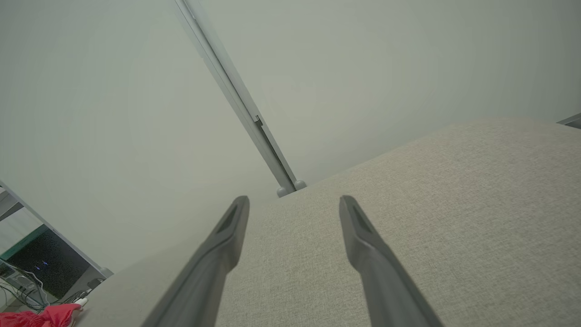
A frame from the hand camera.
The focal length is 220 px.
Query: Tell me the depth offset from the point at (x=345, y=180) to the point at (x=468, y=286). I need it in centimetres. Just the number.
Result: -23.7
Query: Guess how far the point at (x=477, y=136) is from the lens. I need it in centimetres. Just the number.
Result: 34.6
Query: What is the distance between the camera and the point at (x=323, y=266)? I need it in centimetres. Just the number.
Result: 26.2
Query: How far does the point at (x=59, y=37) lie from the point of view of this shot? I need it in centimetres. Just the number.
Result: 59.6
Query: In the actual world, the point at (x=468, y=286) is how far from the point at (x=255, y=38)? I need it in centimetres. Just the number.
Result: 67.7
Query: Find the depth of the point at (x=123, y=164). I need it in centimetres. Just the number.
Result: 78.3
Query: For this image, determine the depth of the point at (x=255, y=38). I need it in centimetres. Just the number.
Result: 59.7
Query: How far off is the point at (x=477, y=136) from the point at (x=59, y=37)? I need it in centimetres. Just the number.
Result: 104.4
